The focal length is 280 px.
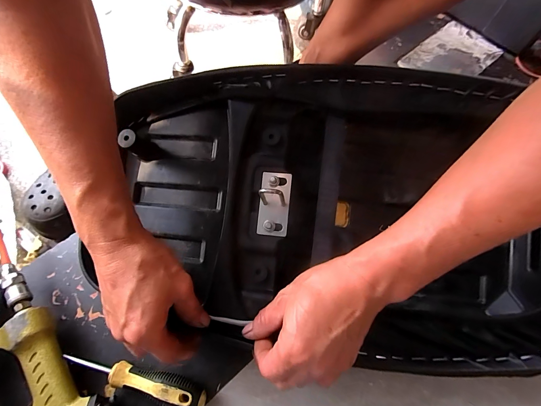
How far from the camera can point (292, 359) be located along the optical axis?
0.205 metres

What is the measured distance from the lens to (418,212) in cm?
21.5

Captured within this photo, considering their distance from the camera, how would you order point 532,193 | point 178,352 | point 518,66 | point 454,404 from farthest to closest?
point 518,66 → point 454,404 → point 178,352 → point 532,193

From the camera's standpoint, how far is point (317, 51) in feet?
1.242

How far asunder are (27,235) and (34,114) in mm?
354

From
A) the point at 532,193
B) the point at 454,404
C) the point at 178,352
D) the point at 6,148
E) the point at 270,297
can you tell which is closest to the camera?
the point at 532,193

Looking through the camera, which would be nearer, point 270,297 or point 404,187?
point 270,297

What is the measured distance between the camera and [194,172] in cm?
31.7

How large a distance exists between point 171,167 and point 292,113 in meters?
0.148

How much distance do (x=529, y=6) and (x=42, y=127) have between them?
29.28 inches

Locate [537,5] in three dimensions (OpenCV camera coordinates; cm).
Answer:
(44.4, -33.0, 52.2)

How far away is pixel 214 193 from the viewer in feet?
1.033

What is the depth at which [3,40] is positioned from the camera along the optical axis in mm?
173

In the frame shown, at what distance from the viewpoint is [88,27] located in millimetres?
211

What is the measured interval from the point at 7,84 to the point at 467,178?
314 millimetres

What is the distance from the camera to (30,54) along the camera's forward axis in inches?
7.05

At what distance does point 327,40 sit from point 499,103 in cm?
19.2

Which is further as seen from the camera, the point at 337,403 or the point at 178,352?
the point at 337,403

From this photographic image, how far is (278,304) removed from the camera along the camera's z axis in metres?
0.240

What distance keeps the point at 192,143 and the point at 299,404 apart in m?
0.317

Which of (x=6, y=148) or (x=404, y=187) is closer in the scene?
(x=404, y=187)

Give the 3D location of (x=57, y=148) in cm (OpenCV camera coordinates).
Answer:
(-15.4, -3.9, 19.4)

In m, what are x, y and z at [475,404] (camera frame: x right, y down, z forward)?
(0.222, 0.221, 0.316)
